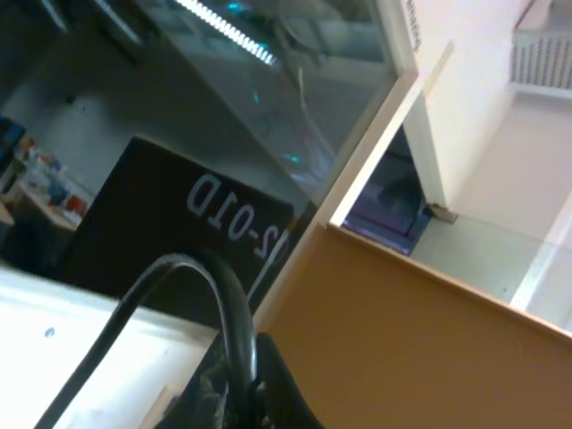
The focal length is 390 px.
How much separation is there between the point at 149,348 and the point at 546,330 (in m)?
0.76

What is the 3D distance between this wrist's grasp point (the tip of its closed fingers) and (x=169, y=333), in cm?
77.8

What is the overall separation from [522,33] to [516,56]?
0.371 ft

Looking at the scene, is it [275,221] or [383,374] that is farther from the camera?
[275,221]

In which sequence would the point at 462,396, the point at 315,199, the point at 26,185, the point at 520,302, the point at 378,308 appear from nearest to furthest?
1. the point at 26,185
2. the point at 462,396
3. the point at 378,308
4. the point at 315,199
5. the point at 520,302

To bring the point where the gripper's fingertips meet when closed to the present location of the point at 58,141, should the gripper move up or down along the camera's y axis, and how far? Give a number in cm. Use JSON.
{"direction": "up", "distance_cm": 14.2}

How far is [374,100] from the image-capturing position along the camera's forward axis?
1.16 metres

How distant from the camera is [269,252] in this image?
1.05m

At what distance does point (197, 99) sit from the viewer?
2.285ft

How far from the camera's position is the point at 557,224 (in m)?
1.72

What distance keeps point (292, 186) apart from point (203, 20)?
475 millimetres

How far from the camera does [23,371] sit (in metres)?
0.56

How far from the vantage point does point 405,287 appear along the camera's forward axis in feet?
3.02

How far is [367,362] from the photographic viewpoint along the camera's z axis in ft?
2.93

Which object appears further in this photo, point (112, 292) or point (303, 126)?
point (303, 126)

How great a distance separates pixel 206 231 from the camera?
83.8 cm

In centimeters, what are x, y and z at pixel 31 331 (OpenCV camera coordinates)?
(-38.5, 17.8, 54.9)

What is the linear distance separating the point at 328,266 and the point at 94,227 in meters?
0.60

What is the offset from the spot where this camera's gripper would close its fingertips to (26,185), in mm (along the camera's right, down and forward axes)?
(-365, -76, 430)

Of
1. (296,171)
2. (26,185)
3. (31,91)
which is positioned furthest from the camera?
(296,171)

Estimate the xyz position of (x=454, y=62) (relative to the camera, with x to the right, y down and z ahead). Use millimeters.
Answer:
(539, -489, 1293)

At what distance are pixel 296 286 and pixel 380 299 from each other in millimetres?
229

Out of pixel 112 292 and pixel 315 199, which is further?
pixel 315 199

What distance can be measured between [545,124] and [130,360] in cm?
201.3

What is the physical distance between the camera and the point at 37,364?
57.5 centimetres

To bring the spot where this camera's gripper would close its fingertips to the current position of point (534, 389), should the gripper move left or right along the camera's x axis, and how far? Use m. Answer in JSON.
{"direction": "right", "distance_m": 0.460}

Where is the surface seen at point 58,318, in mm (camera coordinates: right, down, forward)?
(-359, 165, 578)
